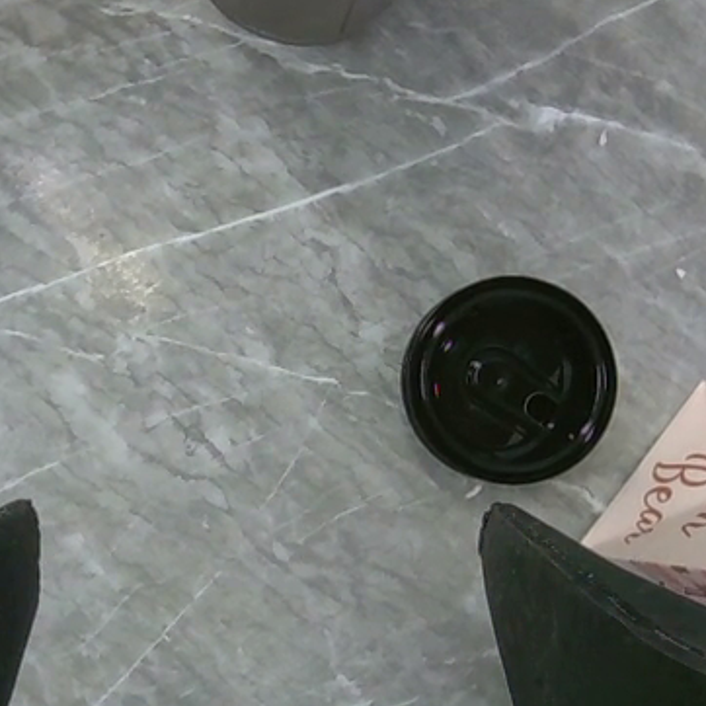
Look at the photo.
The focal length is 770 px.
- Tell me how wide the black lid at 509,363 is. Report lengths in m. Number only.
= 0.092
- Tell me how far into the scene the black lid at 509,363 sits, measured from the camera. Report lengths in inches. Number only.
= 13.6
